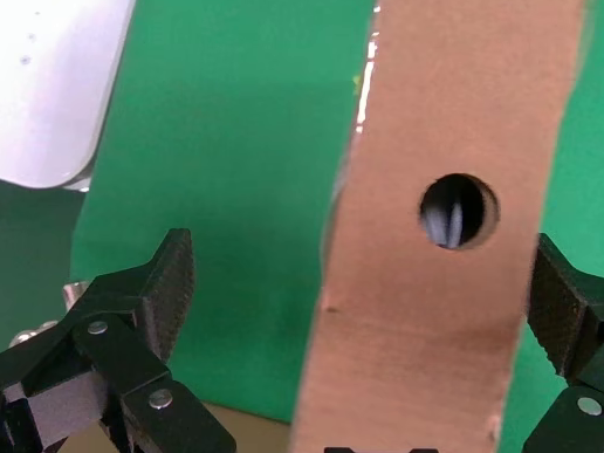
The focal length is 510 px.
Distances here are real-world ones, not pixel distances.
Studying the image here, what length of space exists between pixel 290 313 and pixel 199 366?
0.085 metres

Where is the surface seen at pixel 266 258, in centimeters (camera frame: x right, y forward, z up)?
(-2.7, 40.3, -2.5)

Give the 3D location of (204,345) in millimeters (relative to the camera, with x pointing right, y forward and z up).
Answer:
(-76, 408, -94)

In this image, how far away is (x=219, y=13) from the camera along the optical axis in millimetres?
411

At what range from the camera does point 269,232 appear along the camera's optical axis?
1.322 ft

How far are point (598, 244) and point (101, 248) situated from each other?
393mm

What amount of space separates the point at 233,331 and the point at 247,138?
15.2 centimetres

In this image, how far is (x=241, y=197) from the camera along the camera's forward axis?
40.7cm

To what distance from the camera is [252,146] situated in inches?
15.97

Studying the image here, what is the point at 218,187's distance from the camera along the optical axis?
40.9cm

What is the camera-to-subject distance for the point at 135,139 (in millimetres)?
420

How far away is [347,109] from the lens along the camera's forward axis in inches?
15.54

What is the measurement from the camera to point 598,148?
383 mm

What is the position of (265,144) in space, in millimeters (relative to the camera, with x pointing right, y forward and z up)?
(-28, 404, 65)

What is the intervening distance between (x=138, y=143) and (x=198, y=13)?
0.116 metres

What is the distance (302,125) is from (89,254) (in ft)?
0.665

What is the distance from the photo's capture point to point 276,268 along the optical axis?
15.82 inches

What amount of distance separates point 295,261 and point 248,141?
102 millimetres
